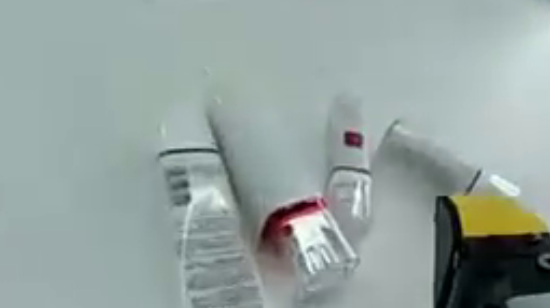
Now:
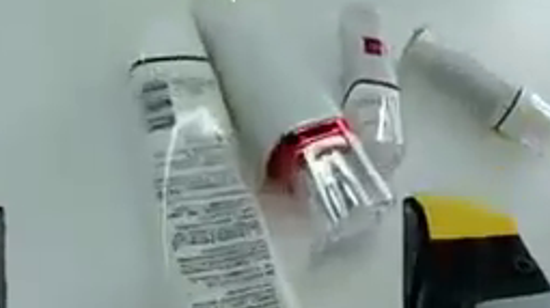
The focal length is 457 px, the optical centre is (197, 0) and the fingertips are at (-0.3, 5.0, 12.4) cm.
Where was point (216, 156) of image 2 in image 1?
[223, 224]
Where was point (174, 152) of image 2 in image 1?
[190, 221]
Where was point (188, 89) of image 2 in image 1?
[202, 174]
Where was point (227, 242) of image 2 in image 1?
[229, 287]
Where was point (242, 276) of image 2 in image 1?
out of view
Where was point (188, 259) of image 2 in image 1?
[199, 299]
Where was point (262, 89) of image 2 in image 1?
[258, 174]
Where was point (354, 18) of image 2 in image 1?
[340, 115]
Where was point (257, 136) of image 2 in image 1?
[254, 210]
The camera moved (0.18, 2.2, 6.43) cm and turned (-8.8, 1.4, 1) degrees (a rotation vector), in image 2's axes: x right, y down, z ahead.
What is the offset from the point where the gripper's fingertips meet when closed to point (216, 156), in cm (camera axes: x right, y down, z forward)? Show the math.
Same point in image 1: (223, 224)
Lens distortion: too large to triangulate
Estimated depth ~ 18.9 cm
Right of the camera ~ 0.8 cm
Down from the camera ~ 6.7 cm
Offset = (right, down, depth) - fingertips = (0.8, 6.7, 18.9) - (-0.3, 5.0, 12.4) = (1.1, 1.7, 6.5) cm
Would closing now pinch that exact spot? no
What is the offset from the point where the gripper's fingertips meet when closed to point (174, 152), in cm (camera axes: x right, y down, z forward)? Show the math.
Same point in image 1: (190, 221)
Lens distortion: too large to triangulate
Estimated depth ~ 18.8 cm
Right of the camera ~ -1.0 cm
Down from the camera ~ 6.5 cm
Offset = (right, down, depth) - fingertips = (-1.0, 6.5, 18.8) - (-0.3, 5.0, 12.4) = (-0.7, 1.5, 6.4) cm
Would closing now pinch that exact spot? no
